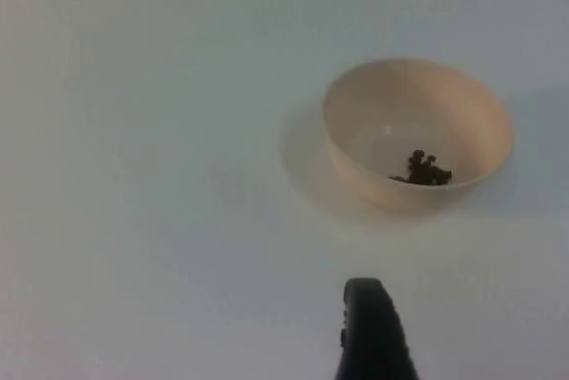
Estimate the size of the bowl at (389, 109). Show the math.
True size ≈ 14.4 cm
Edges: (327, 145), (510, 120)
Apparent size = √((510 − 327)² + (145 − 120)²) = 185 px
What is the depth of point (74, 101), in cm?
57.2
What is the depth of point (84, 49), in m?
0.63
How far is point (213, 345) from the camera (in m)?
0.41
